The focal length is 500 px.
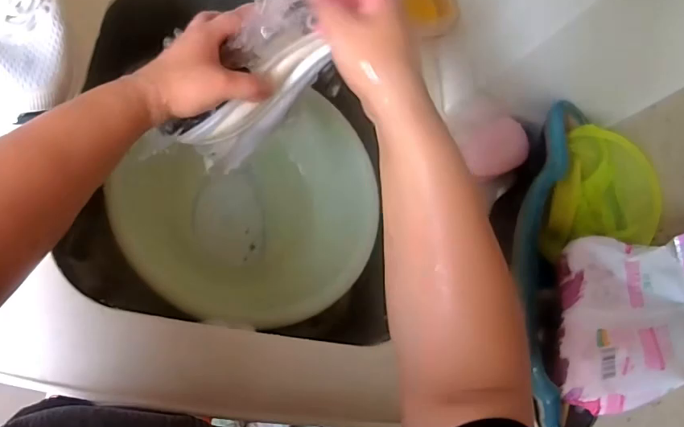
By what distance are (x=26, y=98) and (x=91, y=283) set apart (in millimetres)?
254

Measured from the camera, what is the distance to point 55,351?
1.096 ft

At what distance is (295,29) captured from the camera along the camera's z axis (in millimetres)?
383

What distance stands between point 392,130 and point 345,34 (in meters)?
0.067

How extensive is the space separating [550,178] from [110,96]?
1.437 ft

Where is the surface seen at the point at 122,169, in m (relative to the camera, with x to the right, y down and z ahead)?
(-0.224, -0.046, 0.472)

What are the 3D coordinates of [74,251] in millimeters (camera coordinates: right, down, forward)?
(-301, 45, 503)

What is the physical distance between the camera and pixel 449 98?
0.600m

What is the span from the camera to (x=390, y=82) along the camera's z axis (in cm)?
30.0

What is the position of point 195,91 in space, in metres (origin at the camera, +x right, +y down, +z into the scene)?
(-0.102, -0.088, 0.337)

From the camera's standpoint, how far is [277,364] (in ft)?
1.340

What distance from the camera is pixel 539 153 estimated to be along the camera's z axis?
614 millimetres

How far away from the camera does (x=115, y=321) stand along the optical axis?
364 millimetres

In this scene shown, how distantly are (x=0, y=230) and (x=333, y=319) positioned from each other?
1.430 ft

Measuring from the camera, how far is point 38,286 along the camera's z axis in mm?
341

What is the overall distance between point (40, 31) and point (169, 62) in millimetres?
129

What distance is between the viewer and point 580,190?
570 mm
